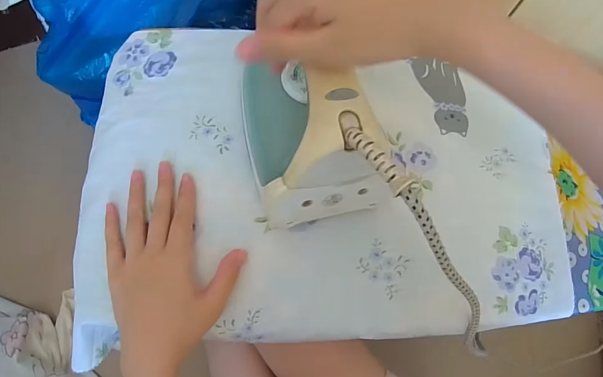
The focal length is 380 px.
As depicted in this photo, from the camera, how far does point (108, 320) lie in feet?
1.00

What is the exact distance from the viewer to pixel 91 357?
303 mm

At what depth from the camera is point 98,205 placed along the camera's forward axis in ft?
1.02

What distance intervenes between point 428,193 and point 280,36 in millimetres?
219

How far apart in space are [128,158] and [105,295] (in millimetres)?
123

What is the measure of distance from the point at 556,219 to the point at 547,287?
7.8 cm

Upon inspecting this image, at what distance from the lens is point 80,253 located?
29.8 cm

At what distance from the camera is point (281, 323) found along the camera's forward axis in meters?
0.30

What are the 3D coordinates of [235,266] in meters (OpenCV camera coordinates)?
(-0.054, 0.062, 0.303)

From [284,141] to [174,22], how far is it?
0.44 m

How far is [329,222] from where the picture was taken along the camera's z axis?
0.33 m

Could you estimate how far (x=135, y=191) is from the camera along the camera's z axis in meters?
0.31

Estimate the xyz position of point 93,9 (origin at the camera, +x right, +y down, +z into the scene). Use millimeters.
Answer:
(-374, -313, 545)

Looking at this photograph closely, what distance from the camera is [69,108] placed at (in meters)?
1.08

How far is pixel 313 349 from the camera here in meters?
0.40

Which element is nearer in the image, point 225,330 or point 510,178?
point 225,330

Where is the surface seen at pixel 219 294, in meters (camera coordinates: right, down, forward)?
(-0.067, 0.082, 0.290)

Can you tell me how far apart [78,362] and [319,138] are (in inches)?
12.21

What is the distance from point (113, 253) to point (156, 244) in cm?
4.3
